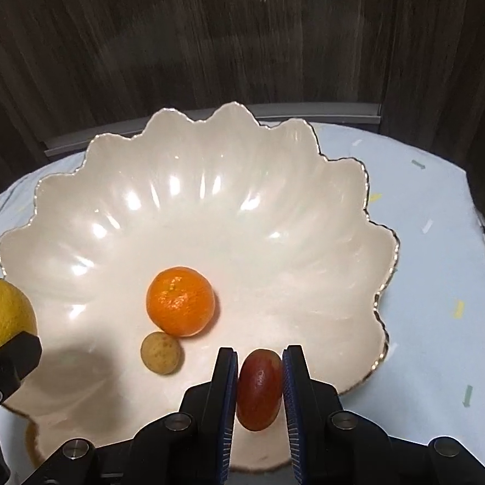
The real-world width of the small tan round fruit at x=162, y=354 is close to 1.1 inches.
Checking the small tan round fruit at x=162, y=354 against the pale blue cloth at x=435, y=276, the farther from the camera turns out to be the pale blue cloth.
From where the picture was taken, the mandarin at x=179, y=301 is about 8.0 inches away.
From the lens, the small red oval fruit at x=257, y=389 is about 4.3 inches away.
